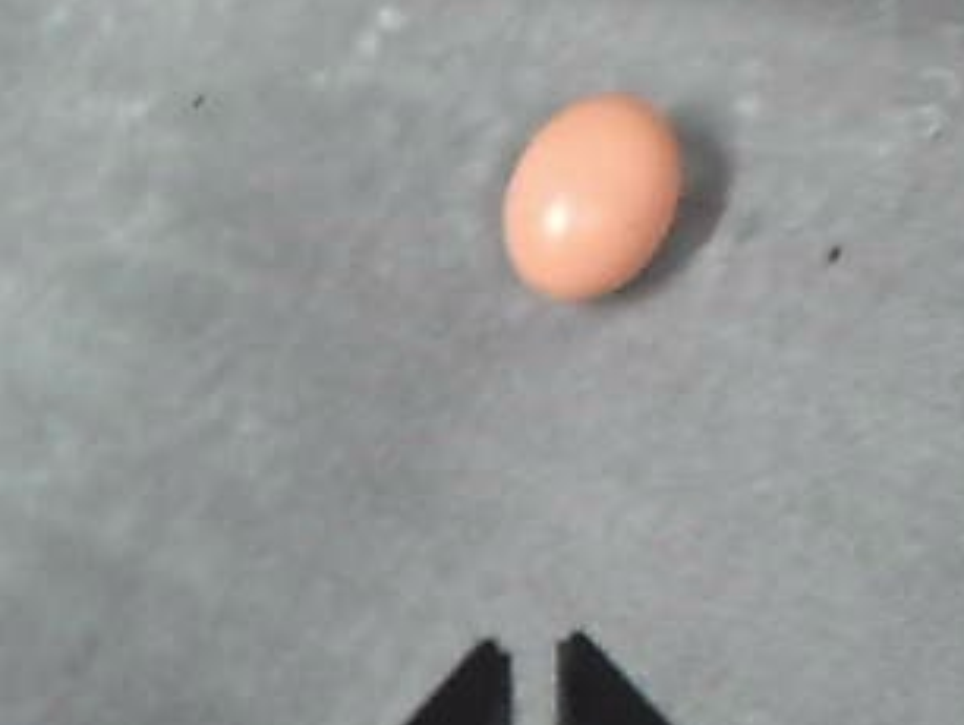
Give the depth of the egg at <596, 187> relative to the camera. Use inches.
14.2 inches
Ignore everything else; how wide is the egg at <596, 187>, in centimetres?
4.5 centimetres
